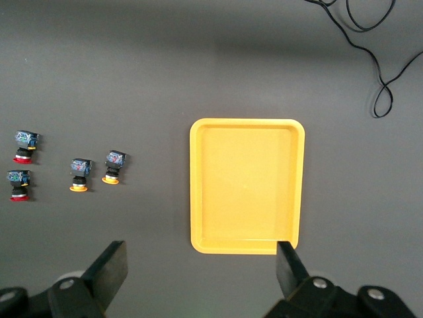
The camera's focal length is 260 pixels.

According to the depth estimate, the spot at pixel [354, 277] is 0.66 meters from the camera.
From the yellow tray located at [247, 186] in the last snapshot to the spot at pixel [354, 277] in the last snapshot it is 0.37 meters.
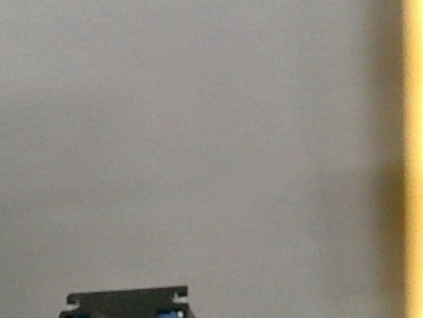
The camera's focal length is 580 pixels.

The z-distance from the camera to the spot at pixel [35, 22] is 0.32 meters.
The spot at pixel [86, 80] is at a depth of 0.33 meters.
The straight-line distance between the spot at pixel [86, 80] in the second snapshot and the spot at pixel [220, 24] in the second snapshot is 0.08 meters.
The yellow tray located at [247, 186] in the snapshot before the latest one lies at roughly 0.64 meters from the camera.
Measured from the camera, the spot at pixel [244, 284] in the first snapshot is 0.68 meters away.
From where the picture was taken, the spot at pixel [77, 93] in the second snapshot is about 0.33 meters away.
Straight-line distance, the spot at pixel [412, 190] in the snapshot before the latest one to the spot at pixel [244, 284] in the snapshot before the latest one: 0.48 meters.
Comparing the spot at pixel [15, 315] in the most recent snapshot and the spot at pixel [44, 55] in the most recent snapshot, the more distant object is the spot at pixel [15, 315] in the most recent snapshot.
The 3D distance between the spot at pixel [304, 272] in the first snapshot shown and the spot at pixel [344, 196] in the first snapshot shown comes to 0.59 meters.
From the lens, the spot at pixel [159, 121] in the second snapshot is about 0.34 meters away.
